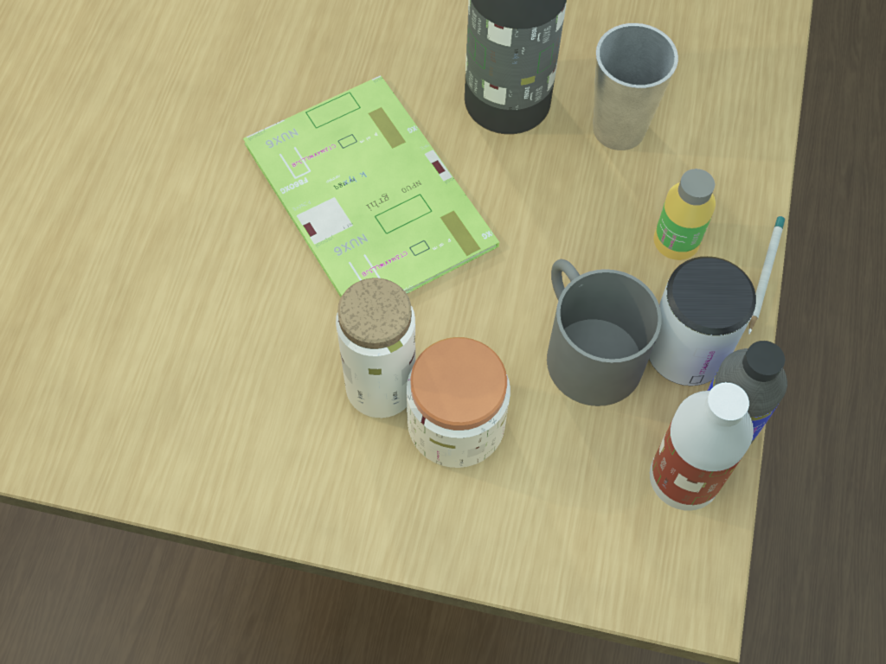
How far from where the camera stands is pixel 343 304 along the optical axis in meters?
0.920

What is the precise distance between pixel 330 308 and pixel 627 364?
0.931 feet

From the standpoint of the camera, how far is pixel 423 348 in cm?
107.3

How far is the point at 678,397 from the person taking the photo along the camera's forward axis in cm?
105.5

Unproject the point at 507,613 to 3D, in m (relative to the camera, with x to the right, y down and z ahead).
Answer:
(0.053, 0.232, 0.980)

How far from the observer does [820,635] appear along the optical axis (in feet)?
6.005

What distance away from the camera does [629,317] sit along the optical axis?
3.462 feet

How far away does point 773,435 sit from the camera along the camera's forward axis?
1.978 m

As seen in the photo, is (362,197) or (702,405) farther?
(362,197)

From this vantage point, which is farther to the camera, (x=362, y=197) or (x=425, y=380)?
(x=362, y=197)

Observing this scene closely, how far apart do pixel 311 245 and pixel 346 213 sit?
0.047 m

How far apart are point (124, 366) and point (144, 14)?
407mm

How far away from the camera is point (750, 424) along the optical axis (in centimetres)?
91.3

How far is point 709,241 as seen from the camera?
1127 millimetres

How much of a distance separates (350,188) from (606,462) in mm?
357

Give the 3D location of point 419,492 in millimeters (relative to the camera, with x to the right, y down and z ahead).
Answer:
(-20, 137, 1012)

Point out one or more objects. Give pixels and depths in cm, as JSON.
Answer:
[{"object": "pen", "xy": [767, 269], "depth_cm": 110.5}, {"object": "can", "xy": [702, 319], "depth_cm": 96.6}]

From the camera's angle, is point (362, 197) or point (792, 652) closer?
point (362, 197)
